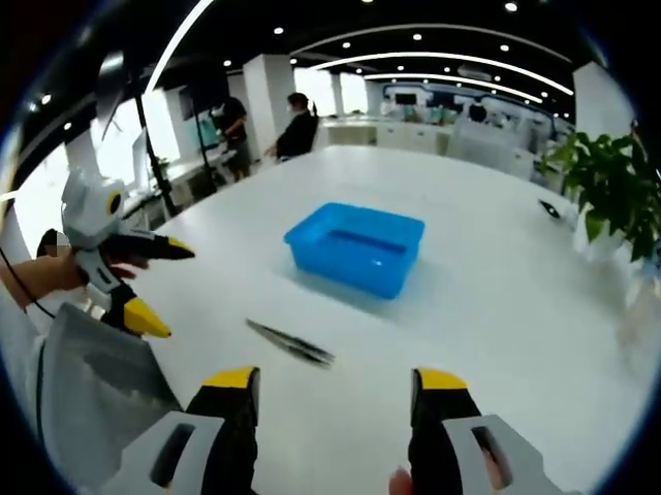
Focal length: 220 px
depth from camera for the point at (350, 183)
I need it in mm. Approximately 589 millimetres
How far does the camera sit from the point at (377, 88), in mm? Approximately 4489 millimetres
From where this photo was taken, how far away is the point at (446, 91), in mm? Approximately 3215 millimetres
